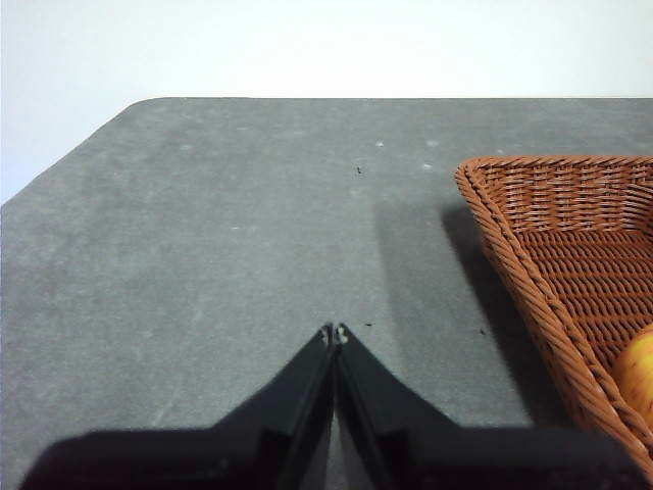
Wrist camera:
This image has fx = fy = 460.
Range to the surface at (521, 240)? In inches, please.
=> 14.6 inches
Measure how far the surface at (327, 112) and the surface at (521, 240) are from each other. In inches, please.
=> 15.5 inches
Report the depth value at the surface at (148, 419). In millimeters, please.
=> 244 millimeters
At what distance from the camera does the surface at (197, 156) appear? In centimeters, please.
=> 53.6 centimeters
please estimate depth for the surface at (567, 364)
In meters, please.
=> 0.199 meters
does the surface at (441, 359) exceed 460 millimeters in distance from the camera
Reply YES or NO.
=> NO
